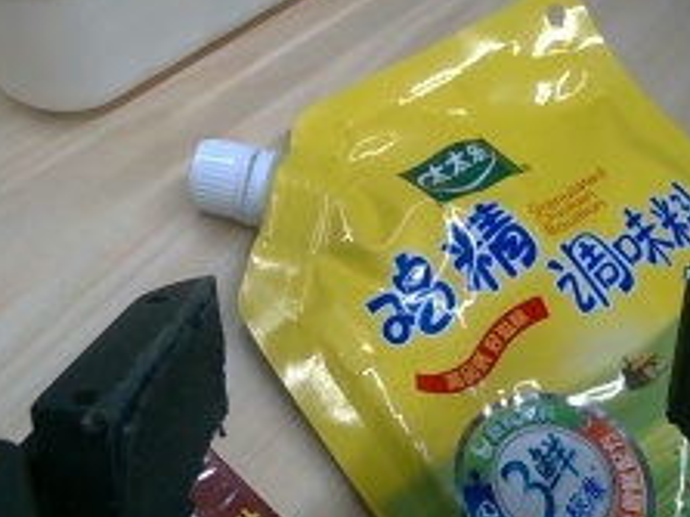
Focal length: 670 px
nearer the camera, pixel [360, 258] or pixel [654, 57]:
pixel [360, 258]
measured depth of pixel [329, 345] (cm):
16.1
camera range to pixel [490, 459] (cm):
14.4
